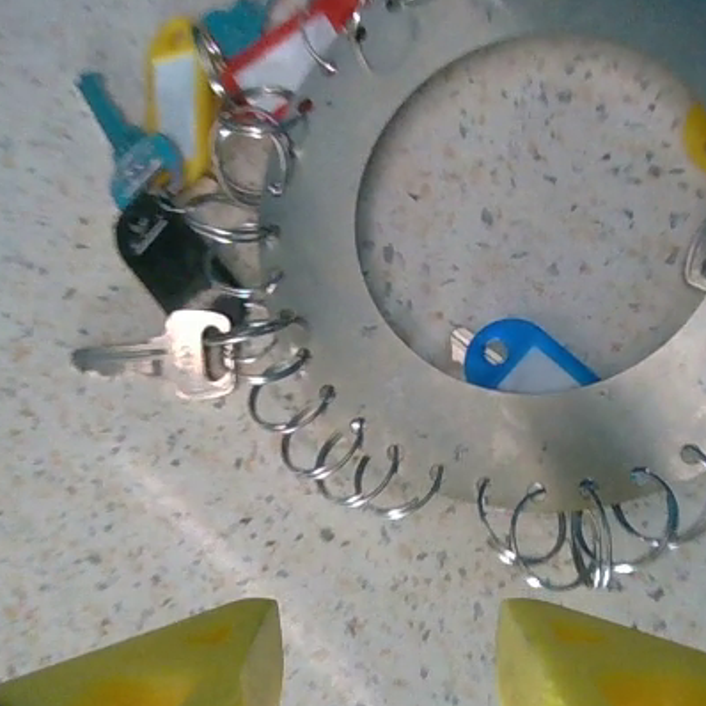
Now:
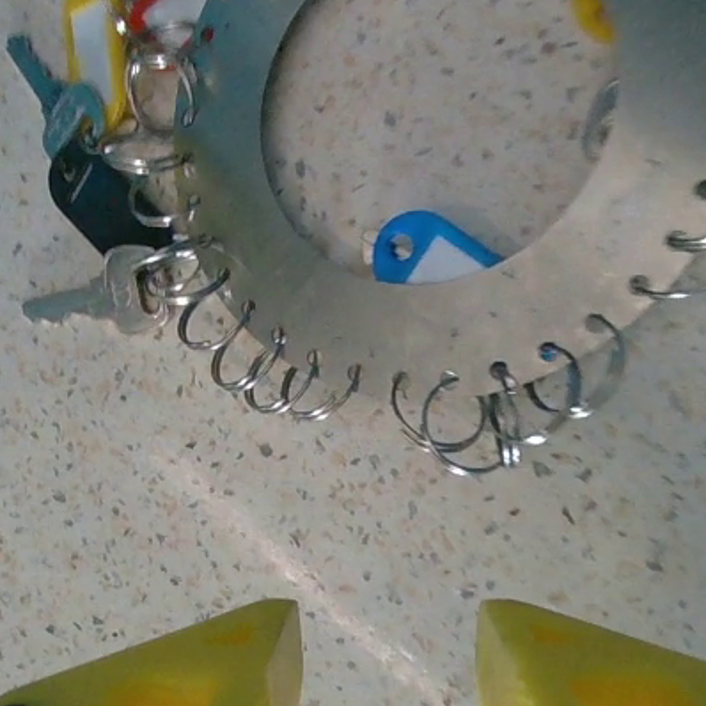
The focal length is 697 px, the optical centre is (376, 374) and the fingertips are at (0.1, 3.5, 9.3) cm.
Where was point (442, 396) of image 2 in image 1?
[528, 508]
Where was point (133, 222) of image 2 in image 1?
[207, 287]
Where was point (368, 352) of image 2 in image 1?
[452, 454]
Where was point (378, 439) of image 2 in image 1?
[448, 536]
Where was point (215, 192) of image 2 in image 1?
[299, 268]
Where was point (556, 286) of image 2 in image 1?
[652, 413]
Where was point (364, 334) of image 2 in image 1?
[450, 435]
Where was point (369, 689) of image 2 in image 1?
out of view
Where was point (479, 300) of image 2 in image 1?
[573, 417]
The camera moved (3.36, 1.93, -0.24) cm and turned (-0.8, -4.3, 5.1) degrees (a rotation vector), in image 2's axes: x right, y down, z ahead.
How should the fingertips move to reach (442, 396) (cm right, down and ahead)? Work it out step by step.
Match in image 1: (528, 508)
Lens distortion: small
With the camera's turn undone = (528, 508) rotated by (0.8, 4.3, -5.1) degrees = (594, 484)
Shift in x = 594 - 442 = 152 px
Pixels from centre = 594 - 376 = 218 px
Depth = (focal length × move right - pixels from centre × move ahead) / shift = (697 × 3.36 - 218 × (-0.24)) / 152 = (2341.92 - (-52.32)) / 152 = 2394.24 / 152 = 15.8 cm
Right of the camera = (x - centre x) × depth / focal length = (442 - 376) × 15.8 / 697 = 1.5 cm
Down from the camera = (y - centre y) × depth / focal length = (396 - 374) × 15.8 / 697 = 0.5 cm
From the fingertips = (right, down, depth) - fingertips = (1.5, 0.5, 15.8) - (0.1, 3.5, 9.3) = (1.4, -3.0, 6.5) cm
Is that point where the fingertips would close? no
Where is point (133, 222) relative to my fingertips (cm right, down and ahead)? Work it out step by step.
Match in image 1: (207, 287)
Lens distortion: small
With the camera's turn undone = (207, 287) rotated by (0.8, 4.3, -5.1) degrees = (254, 291)
Shift in x = 254 - 133 = 121 px
Pixels from centre = 254 - 376 = -122 px
Depth = (focal length × move right - pixels from centre × move ahead) / shift = (697 × 3.36 - (-122) × (-0.24)) / 121 = (2341.92 - 29.28) / 121 = 2312.64 / 121 = 19.1 cm
Right of the camera = (x - centre x) × depth / focal length = (133 - 376) × 19.1 / 697 = -6.7 cm
Down from the camera = (y - centre y) × depth / focal length = (222 - 374) × 19.1 / 697 = -4.2 cm
From the fingertips = (right, down, depth) - fingertips = (-6.7, -4.2, 19.1) - (0.1, 3.5, 9.3) = (-6.8, -7.7, 9.8) cm
Is that point where the fingertips would close? no
